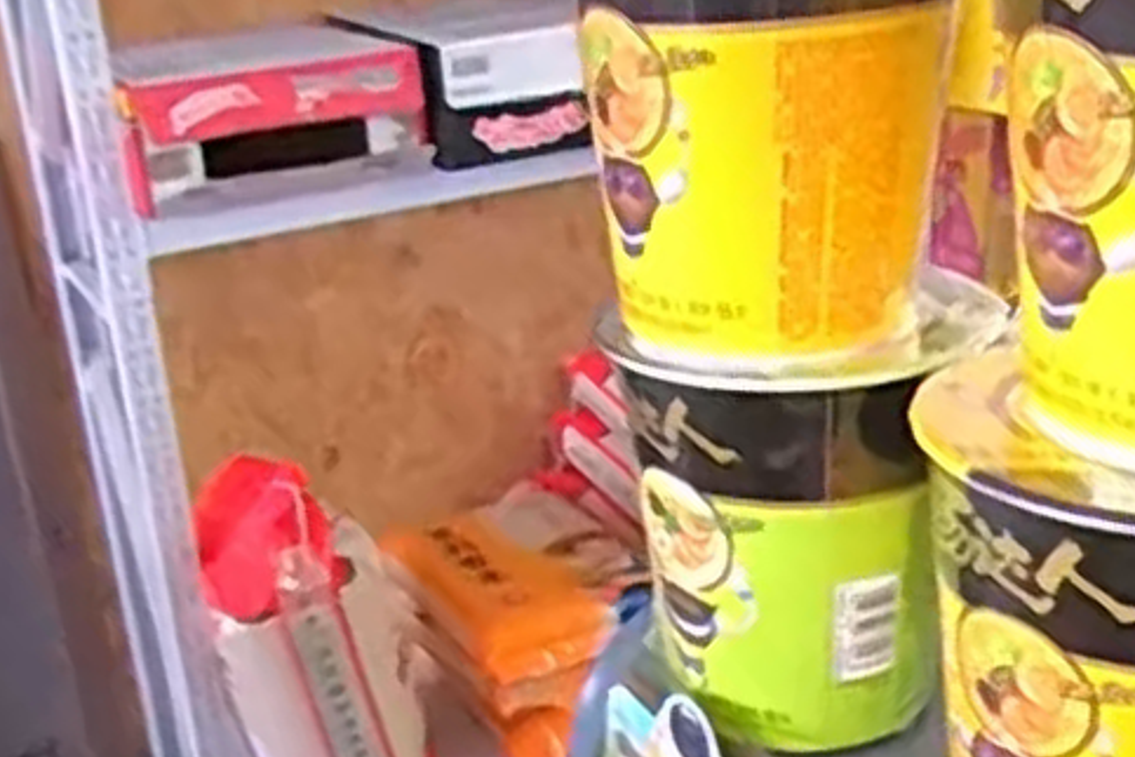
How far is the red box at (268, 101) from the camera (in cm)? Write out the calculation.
Edge pixels: (123, 138), (422, 83)
Actual size ≈ 34.2 cm
Size in pixels = √((422 − 123)² + (138 − 83)²) = 304 px
Focal length ≈ 1470 px
Depth = focal length × actual size ÷ size in pixels = 1470 × 34.2 ÷ 304 = 165.4 cm
